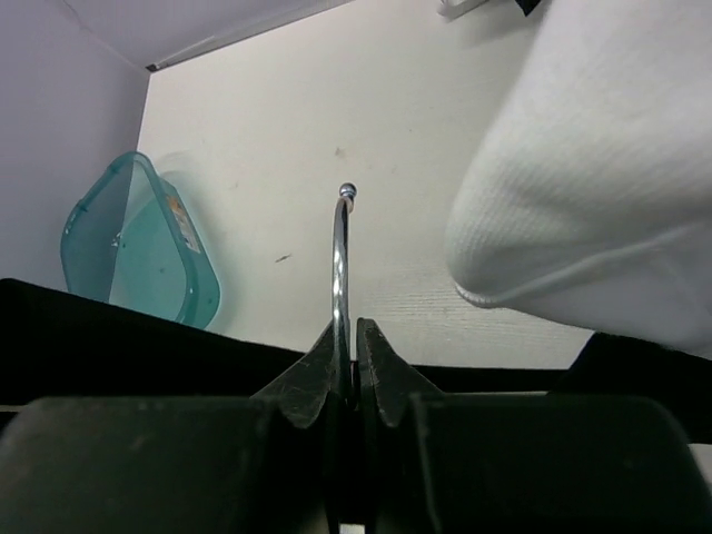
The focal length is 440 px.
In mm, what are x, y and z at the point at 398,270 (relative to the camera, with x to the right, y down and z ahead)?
(55, 7, 538)

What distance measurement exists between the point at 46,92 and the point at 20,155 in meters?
0.131

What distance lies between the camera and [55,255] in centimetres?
78.6

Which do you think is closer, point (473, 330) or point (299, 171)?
point (473, 330)

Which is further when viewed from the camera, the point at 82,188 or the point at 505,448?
the point at 82,188

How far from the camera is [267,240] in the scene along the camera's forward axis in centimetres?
65.2

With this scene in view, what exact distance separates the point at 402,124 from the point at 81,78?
67.4 centimetres

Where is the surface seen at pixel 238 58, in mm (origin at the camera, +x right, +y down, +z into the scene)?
(-207, -372, 781)

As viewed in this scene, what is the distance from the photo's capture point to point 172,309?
28.26 inches

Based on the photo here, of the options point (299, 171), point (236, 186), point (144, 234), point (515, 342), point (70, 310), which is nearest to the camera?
point (70, 310)

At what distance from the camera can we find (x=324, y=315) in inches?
22.67

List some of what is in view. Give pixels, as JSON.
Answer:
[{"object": "hanger hook", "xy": [342, 268]}]

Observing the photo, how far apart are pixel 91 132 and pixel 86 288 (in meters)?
0.322

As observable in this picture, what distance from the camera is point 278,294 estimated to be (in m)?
0.620

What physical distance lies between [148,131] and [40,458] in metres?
0.965

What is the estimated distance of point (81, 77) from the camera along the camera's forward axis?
2.772 feet

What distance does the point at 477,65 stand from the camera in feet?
1.795

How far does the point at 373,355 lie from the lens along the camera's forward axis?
4.13 inches
